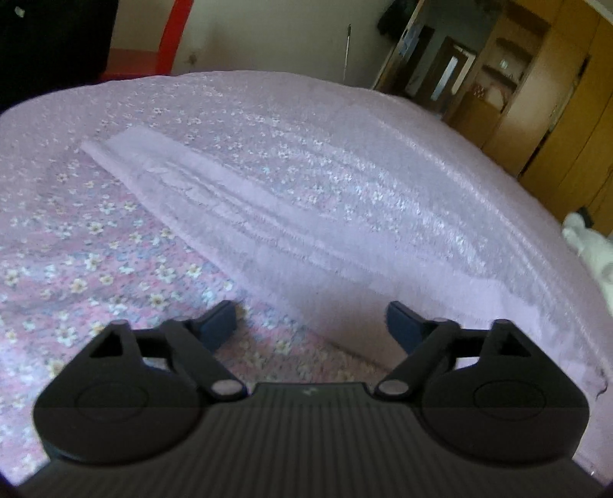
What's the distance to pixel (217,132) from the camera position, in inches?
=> 11.4 in
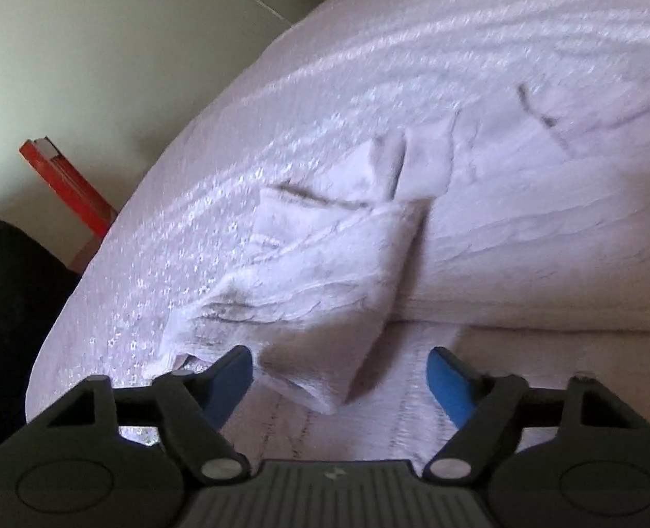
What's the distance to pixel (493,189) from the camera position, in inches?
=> 8.6 in
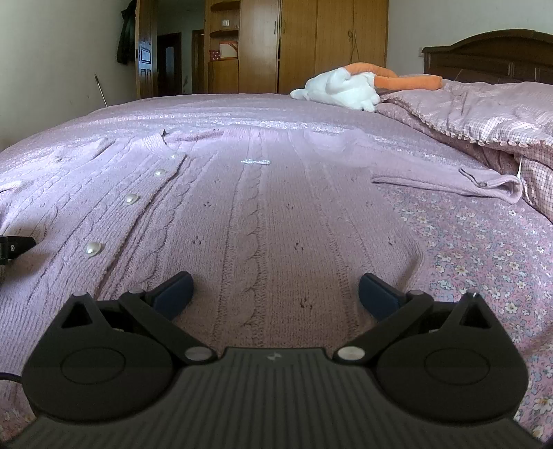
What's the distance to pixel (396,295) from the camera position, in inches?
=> 3.6 in
